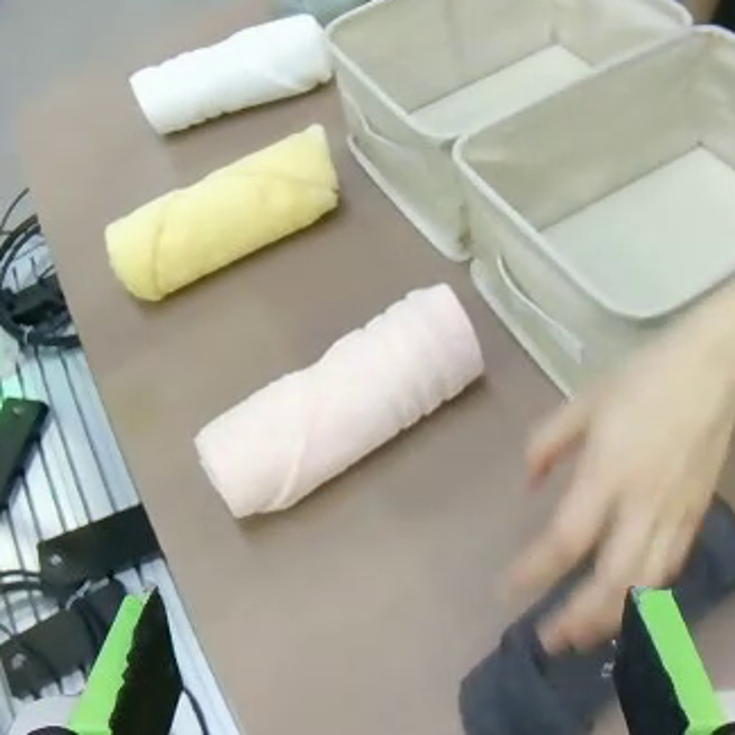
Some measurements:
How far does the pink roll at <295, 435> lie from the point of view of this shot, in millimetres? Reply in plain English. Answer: The pink roll at <295, 435> lies at roughly 564 mm from the camera.
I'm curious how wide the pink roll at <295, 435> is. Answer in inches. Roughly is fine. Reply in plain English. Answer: The width of the pink roll at <295, 435> is 3 in.
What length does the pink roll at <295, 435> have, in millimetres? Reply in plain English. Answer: Measured end to end, the pink roll at <295, 435> is approximately 214 mm.
